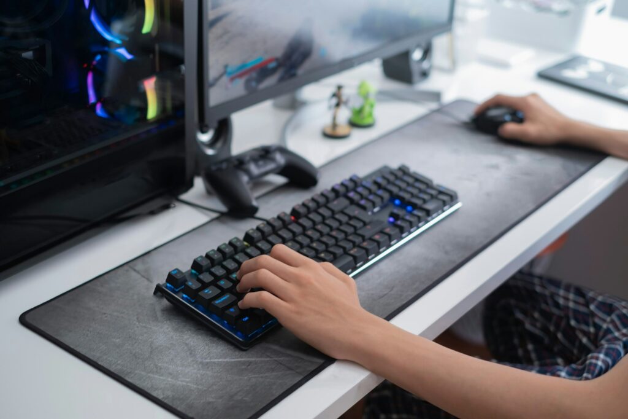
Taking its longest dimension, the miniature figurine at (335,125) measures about 8 cm.
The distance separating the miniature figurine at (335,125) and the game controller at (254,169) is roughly 23 cm.
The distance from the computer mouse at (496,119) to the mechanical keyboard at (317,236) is 45 cm.
